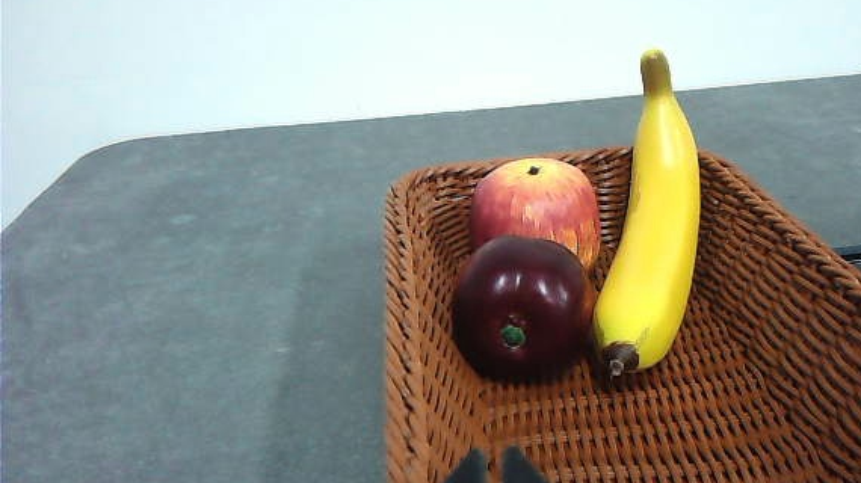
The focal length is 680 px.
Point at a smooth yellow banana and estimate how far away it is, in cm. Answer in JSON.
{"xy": [653, 213], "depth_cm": 34.9}
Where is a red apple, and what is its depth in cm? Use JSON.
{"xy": [532, 206], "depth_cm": 34.0}
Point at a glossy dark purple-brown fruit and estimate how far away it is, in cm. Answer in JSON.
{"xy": [521, 308], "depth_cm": 28.8}
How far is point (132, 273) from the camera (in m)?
0.440
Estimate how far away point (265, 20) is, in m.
0.633
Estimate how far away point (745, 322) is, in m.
0.330
